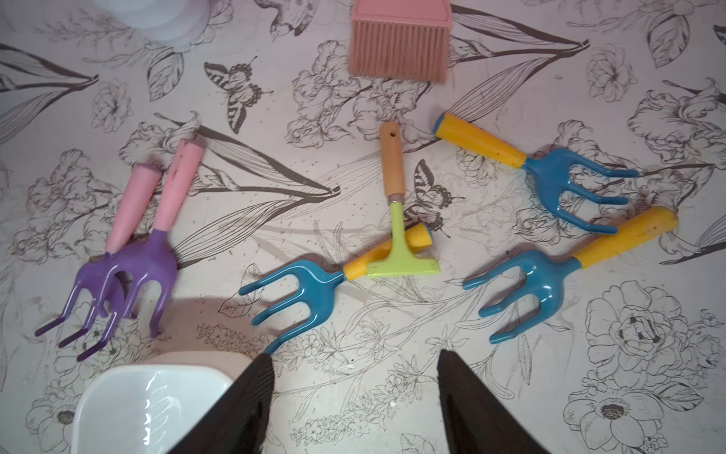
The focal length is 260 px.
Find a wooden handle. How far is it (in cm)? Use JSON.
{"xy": [391, 150], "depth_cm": 27.9}
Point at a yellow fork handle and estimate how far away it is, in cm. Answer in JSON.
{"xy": [656, 220], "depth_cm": 26.1}
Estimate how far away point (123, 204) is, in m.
0.295
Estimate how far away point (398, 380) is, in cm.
28.4
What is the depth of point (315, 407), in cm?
28.6
